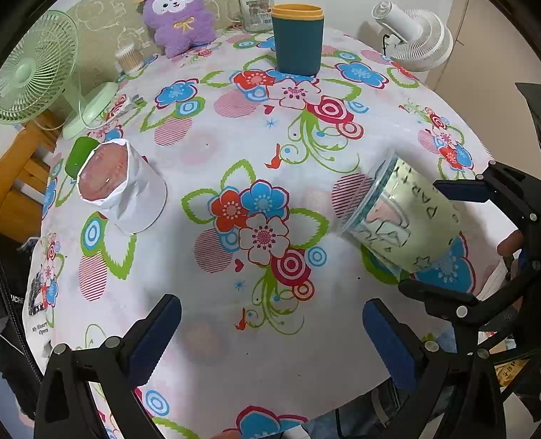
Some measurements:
1. Which lies at a shorter distance from the camera: the spot at (x=285, y=83) or the white paper-wrapped cup located at (x=122, y=189)?
The white paper-wrapped cup located at (x=122, y=189).
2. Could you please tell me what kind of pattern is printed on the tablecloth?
Colourful flowers and leafy swirls.
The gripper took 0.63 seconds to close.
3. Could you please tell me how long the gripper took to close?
The gripper took 0.63 seconds to close.
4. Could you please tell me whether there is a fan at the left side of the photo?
Yes, there is a fan at the left side.
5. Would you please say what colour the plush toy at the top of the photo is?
The plush toy is purple.
